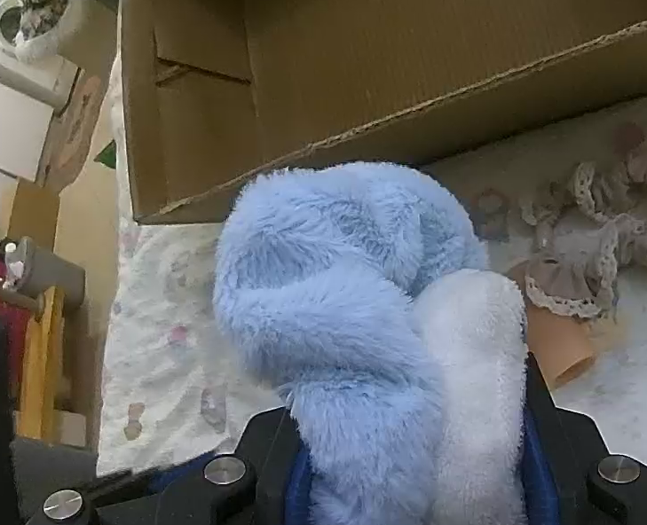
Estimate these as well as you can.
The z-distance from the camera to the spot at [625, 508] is 6.3cm.
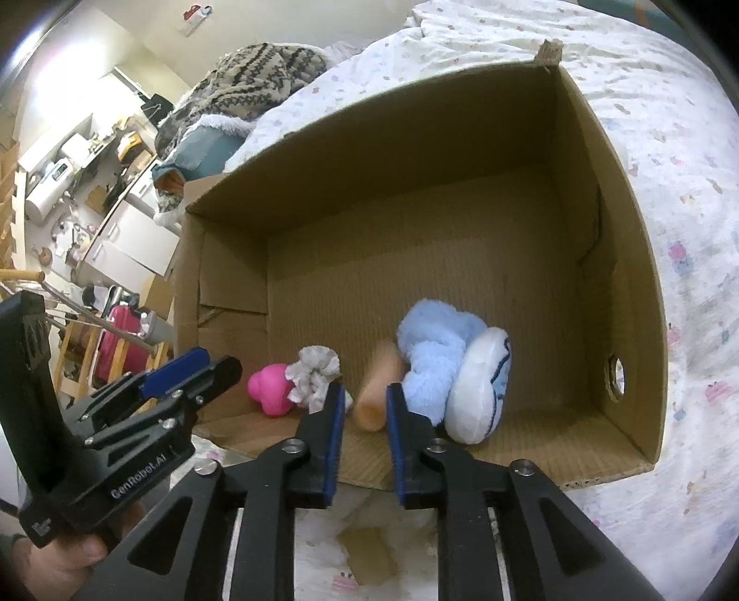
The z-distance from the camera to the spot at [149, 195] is 192.4cm.
